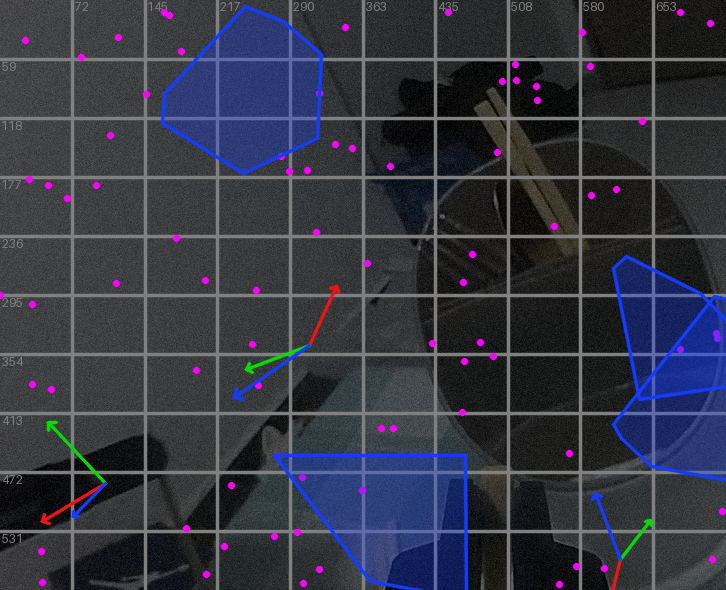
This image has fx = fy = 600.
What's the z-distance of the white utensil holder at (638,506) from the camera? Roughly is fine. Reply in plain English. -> By my estimate, the white utensil holder at (638,506) is 7 in from the camera.
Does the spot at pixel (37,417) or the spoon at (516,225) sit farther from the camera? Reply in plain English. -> When the spot at pixel (37,417) and the spoon at (516,225) are compared by camera distance, the farther is the spot at pixel (37,417).
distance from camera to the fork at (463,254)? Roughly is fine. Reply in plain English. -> The fork at (463,254) sits 9 in from the camera.
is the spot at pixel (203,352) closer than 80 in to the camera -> yes
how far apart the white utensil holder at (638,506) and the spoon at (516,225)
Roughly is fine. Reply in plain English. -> A string stretched from the white utensil holder at (638,506) to the spoon at (516,225) would measure 5 in.
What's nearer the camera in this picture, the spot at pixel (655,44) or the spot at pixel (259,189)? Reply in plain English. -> Of the spot at pixel (655,44) and the spot at pixel (259,189), nearest the camera position is the spot at pixel (259,189).
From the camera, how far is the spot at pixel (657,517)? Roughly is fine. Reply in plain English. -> From the viewpoint of this photo, the spot at pixel (657,517) is 7 in away.
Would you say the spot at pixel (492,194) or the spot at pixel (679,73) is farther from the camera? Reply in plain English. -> In this photo, of the spot at pixel (492,194) and the spot at pixel (679,73), the more distant one is the spot at pixel (679,73).
